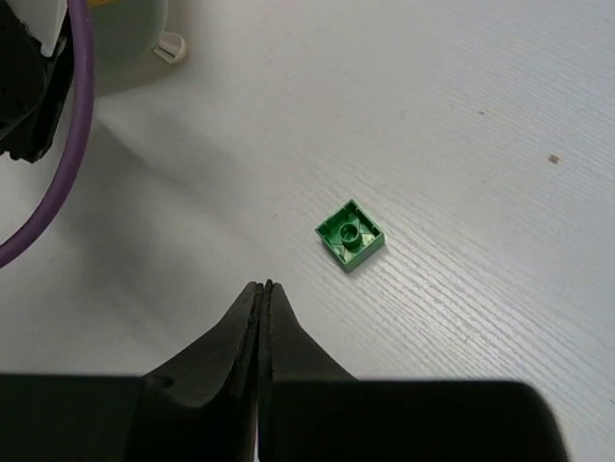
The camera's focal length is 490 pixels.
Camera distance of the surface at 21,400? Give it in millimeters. 32
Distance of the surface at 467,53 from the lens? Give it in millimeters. 354
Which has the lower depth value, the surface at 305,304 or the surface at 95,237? surface at 305,304
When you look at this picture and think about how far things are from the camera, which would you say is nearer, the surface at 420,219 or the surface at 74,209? surface at 420,219
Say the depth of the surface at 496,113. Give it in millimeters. 337
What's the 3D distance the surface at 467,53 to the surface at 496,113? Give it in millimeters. 52
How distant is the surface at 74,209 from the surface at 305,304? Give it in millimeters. 211
